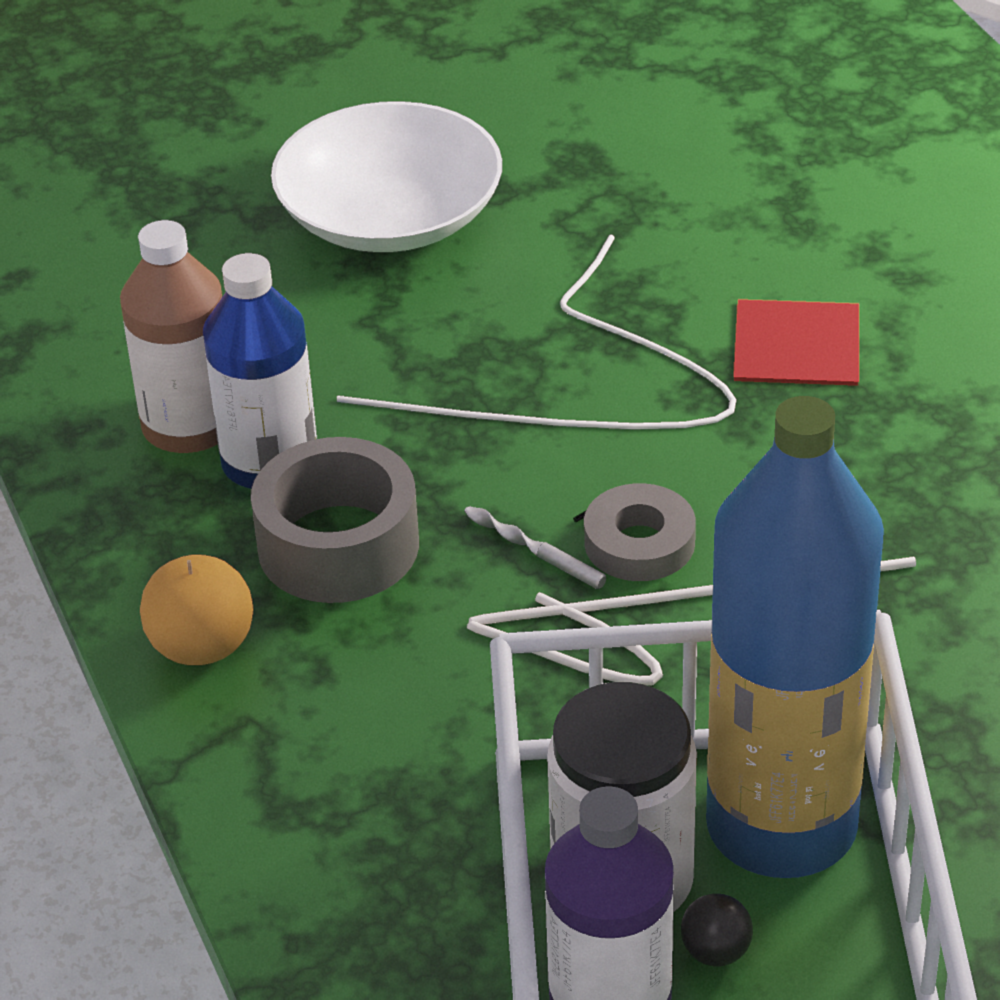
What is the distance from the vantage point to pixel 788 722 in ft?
4.731

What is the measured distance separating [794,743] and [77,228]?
801 mm

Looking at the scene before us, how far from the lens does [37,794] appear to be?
2.527 m

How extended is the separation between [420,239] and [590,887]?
0.678m

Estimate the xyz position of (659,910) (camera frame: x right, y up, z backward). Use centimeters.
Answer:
(8.2, -21.2, -139.0)

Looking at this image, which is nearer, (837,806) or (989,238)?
(837,806)

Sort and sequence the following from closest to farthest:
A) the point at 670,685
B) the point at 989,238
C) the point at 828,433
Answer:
the point at 828,433
the point at 670,685
the point at 989,238

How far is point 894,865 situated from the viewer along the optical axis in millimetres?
1519

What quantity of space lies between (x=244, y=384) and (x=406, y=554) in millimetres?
151

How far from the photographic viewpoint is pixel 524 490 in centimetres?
177.7

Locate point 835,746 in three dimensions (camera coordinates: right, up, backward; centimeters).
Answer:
(18.3, -13.4, -146.4)

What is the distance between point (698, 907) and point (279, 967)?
0.773 ft

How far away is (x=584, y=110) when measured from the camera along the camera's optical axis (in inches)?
82.51

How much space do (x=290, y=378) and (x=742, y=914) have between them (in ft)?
1.587

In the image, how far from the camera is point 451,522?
175.7 cm

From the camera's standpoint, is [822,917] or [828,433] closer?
[828,433]

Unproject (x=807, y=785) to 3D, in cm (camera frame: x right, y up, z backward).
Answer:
(16.9, -15.7, -147.7)

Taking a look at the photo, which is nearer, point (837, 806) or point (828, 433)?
point (828, 433)

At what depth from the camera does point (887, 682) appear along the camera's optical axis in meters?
1.499

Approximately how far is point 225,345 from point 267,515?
11.3 centimetres

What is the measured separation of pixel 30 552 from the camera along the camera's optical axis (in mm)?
1780

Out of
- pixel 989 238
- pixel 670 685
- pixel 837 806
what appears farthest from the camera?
pixel 989 238

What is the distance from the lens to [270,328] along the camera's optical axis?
1.709m
